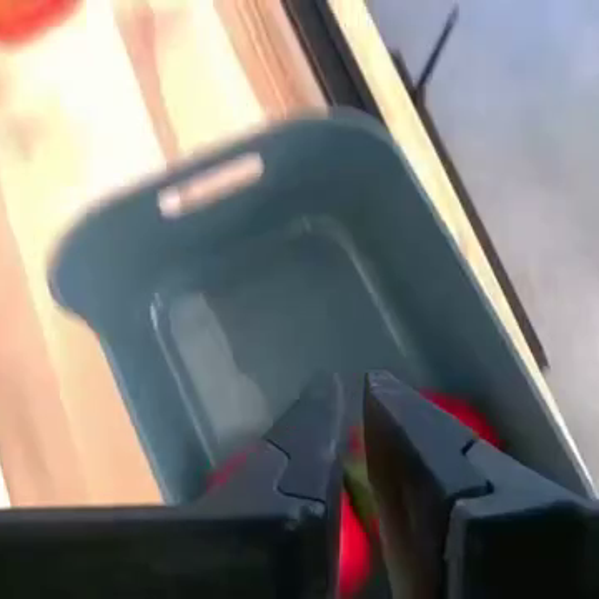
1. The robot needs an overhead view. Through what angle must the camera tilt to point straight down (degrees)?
approximately 14 degrees
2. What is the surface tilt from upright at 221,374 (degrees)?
approximately 89 degrees
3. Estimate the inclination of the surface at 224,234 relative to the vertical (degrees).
approximately 5 degrees
